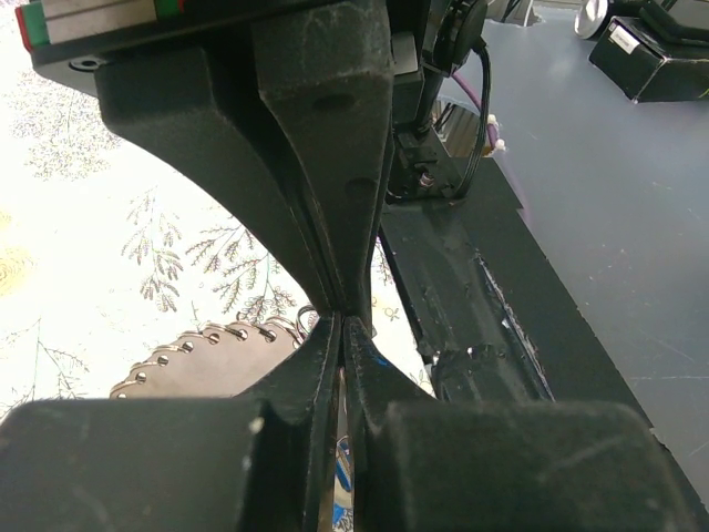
When you look at this picture and think about how far things are from the camera, which would you say is nearer, point x=622, y=361 or point x=534, y=442? Return JSON.
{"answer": "point x=534, y=442"}

How far does the camera sit from point x=444, y=89? Report lengths in centimeters. Return JSON.
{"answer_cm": 44.4}

Is point x=256, y=100 more than 10 centimetres from where the picture was taken? Return JSON.
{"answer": false}

depth of point x=370, y=151
Report lengths in centimeters. Return JSON.
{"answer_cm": 9.1}

